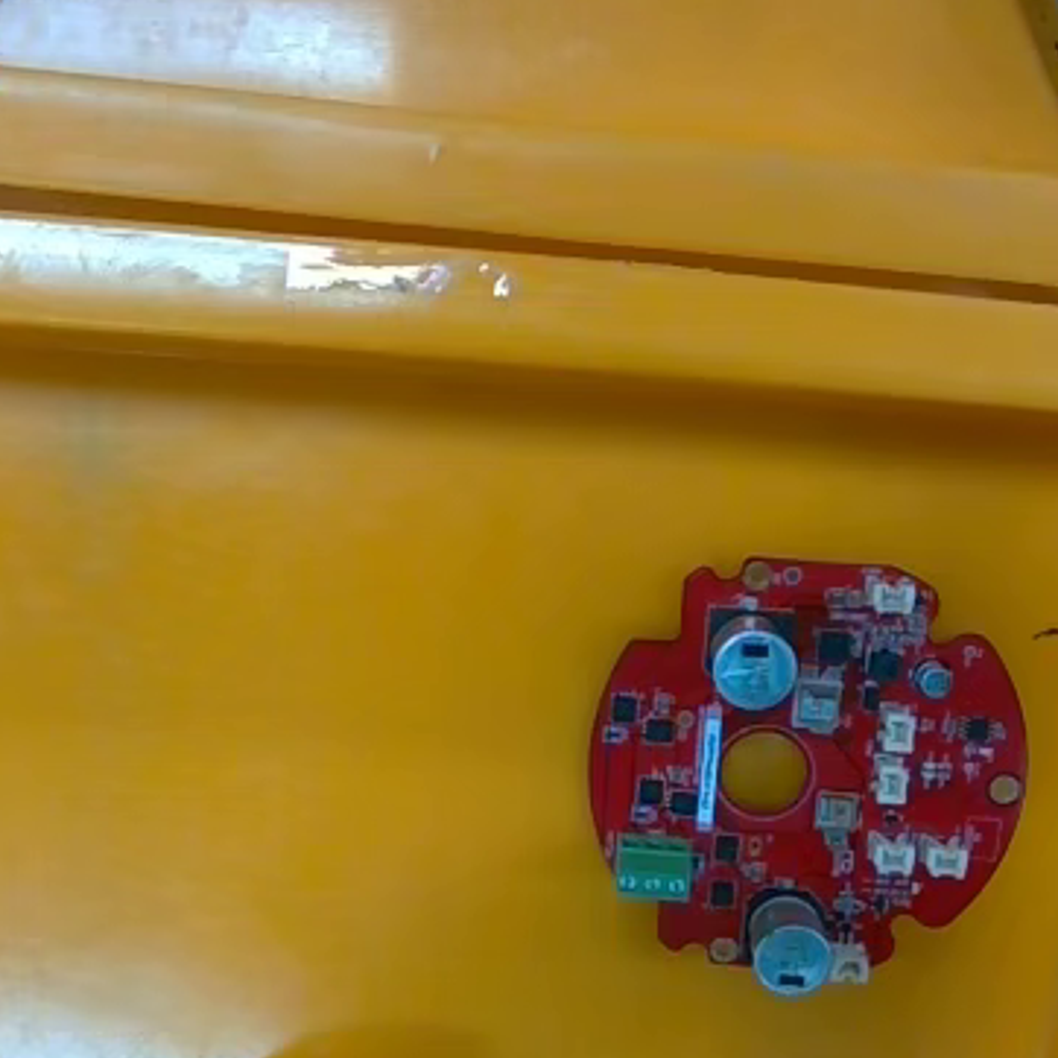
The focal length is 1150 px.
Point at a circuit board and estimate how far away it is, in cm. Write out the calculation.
Position in the image: (913, 770)
Edge pixels: (591, 775), (1024, 775)
Size in pixels = 1024 - 591 = 433 px
Actual size ≈ 9.0 cm
Depth = focal length × actual size / size in pixels = 1150 × 9.0 / 433 = 23.9 cm
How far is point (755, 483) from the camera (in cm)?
23.7
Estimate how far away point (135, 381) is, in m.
0.224
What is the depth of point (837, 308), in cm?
16.6
